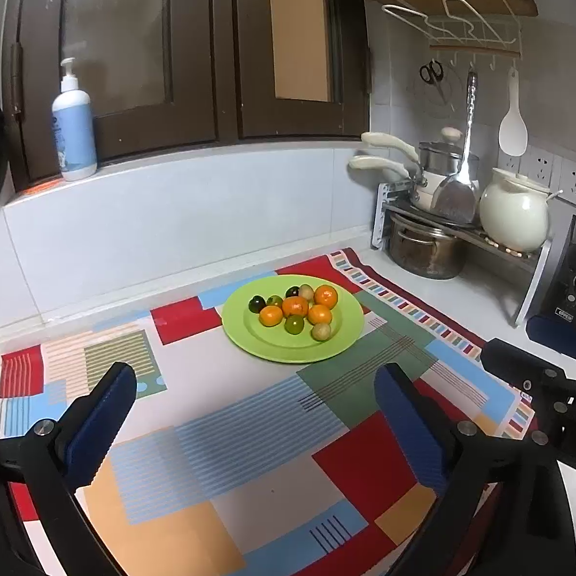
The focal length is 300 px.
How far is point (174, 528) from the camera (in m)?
0.20
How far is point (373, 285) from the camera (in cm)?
54.9
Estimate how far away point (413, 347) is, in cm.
39.6
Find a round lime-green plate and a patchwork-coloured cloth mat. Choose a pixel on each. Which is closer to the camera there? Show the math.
Round lime-green plate: at (336, 340), depth ~ 40.5 cm
Patchwork-coloured cloth mat: at (239, 442), depth ~ 28.8 cm
Compare the depths: 28.8 < 40.5
Closer: patchwork-coloured cloth mat
